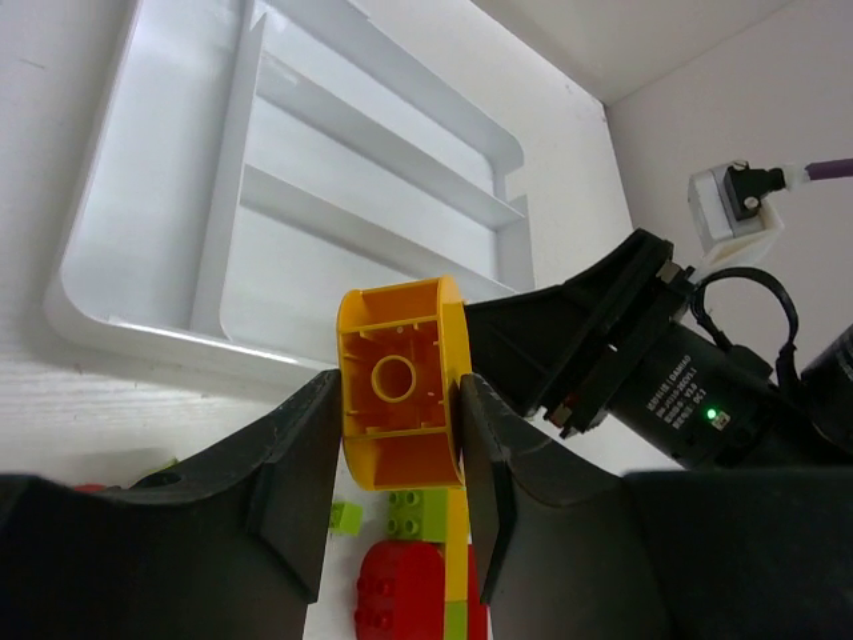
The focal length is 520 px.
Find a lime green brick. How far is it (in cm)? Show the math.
Position in the image: (419, 510)
Edge pixels: (389, 516), (445, 516)
Apparent size = 445 - 389 = 56 px
Actual size ≈ 3.4 cm
Distance from the camera = focal length × actual size / apparent size = 520 × 3.4 / 56 = 31.6 cm
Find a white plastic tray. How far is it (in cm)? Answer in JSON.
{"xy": [285, 166], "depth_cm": 32.8}
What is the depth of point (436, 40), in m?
0.50
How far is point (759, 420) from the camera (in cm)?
21.3
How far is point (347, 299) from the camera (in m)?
0.15
